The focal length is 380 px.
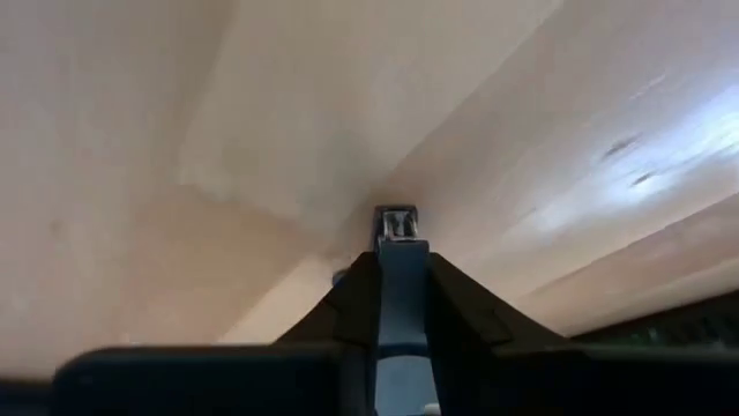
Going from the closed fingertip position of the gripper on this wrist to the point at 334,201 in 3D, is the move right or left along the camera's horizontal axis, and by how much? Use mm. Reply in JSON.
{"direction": "left", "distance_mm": 19}

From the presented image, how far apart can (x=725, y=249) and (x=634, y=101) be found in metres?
0.093

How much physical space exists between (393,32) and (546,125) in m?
0.041

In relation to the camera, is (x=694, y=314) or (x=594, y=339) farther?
(x=594, y=339)

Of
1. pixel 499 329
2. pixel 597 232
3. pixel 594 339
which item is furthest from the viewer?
pixel 594 339

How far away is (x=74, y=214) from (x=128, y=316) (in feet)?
0.201

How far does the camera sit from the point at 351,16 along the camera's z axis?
6.2 cm

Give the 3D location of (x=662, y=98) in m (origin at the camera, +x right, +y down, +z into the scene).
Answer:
(0.063, -0.023, 0.079)

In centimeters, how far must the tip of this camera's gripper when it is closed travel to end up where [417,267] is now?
1.6

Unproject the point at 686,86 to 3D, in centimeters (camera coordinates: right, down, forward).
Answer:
(6.6, -2.5, 7.7)

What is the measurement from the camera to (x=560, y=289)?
5.73 inches

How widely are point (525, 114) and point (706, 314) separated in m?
0.162

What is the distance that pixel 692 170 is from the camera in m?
0.097

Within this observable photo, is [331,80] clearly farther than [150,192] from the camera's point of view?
No

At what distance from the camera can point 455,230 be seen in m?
0.111

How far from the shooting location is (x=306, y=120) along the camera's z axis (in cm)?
7.8

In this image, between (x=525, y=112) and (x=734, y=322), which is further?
(x=734, y=322)

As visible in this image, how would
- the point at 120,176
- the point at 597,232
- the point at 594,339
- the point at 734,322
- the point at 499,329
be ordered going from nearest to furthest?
the point at 499,329 < the point at 120,176 < the point at 597,232 < the point at 734,322 < the point at 594,339

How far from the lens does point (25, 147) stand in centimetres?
7.8

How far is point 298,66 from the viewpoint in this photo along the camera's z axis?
6.9cm

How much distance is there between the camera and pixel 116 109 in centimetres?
7.3

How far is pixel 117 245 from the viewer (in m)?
0.107

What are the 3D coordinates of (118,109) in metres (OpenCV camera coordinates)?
(-0.049, -0.019, 0.073)

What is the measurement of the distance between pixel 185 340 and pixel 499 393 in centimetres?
14.6

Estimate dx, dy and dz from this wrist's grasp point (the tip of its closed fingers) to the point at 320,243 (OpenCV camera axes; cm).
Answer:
(-2.5, -0.8, 0.2)

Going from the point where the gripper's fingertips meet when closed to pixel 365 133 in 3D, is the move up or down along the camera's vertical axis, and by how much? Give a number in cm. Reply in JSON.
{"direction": "up", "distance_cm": 3.5}
